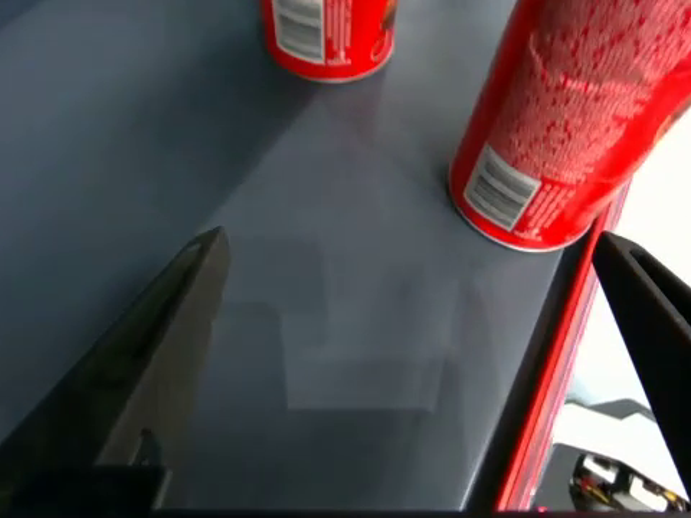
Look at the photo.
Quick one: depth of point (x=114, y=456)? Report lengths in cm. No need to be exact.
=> roughly 7 centimeters
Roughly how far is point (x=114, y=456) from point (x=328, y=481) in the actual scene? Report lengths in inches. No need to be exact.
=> roughly 4 inches
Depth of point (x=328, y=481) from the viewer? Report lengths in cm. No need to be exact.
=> roughly 15 centimeters
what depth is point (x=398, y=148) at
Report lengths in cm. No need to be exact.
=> roughly 22 centimeters
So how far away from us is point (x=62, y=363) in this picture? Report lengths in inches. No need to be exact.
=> roughly 7 inches
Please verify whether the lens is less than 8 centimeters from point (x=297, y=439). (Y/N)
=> N
